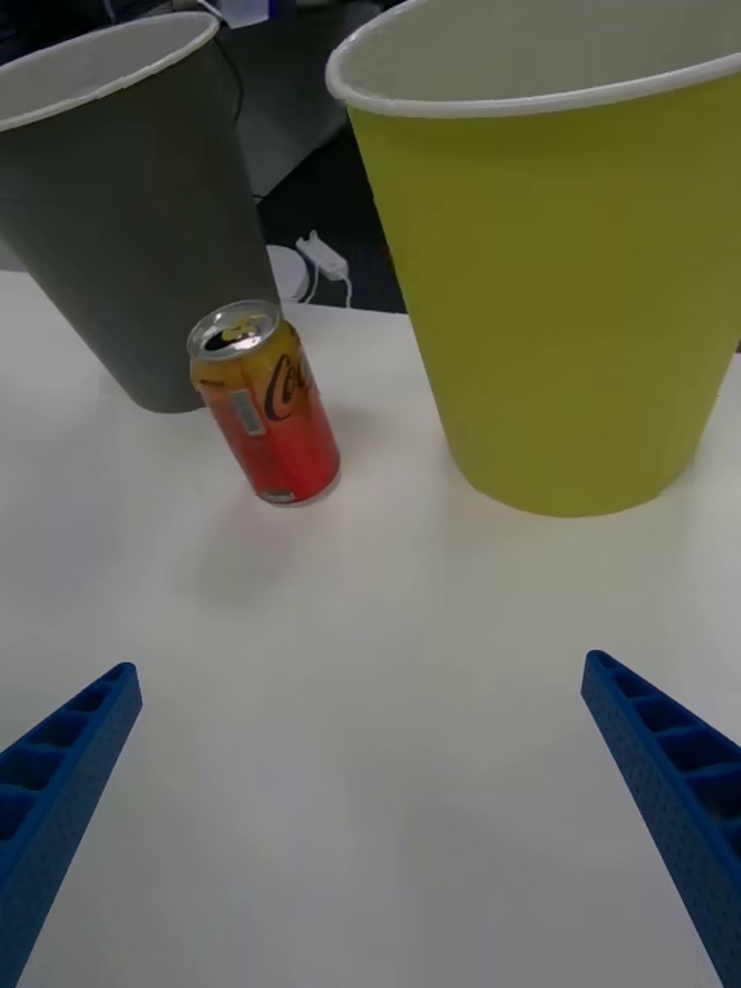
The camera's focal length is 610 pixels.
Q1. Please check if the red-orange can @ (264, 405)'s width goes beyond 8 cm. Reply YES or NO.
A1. NO.

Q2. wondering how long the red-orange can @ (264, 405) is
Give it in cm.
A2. 13.0 cm.

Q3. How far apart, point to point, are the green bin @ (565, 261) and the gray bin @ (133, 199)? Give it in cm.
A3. 28.2 cm.

